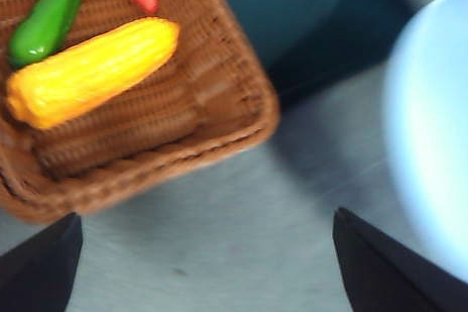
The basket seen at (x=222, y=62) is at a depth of 355 millimetres.
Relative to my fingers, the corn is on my left.
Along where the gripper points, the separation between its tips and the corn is 194 millimetres.
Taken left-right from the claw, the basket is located 9 millimetres right.
